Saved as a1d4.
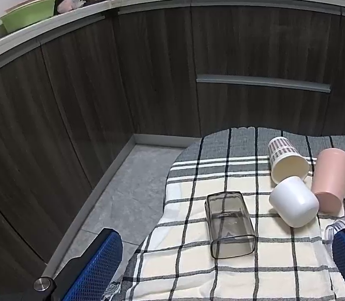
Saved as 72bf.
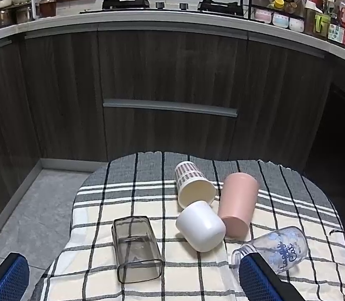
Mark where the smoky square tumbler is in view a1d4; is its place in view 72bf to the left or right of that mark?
left
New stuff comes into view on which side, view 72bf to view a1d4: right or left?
left
